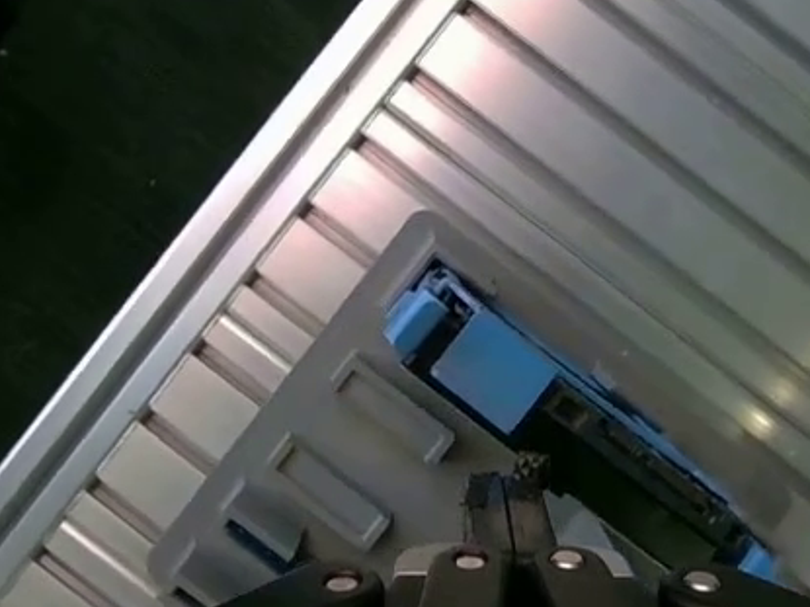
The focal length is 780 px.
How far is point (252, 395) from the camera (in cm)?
35.4
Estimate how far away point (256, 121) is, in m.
1.153
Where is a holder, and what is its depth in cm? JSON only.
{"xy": [321, 444], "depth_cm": 34.4}
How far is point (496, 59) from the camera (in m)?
0.359
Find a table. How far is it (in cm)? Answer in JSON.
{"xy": [769, 16], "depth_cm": 35.9}
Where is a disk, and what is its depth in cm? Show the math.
Position in the image: (496, 369)
Edge pixels: (455, 339), (536, 403)
Size in pixels = √((536 − 455)² + (403 − 339)²) = 103 px
Real size ≈ 2.6 cm
Distance = focal length × real size / size in pixels = 780 × 2.6 / 103 = 19.7 cm
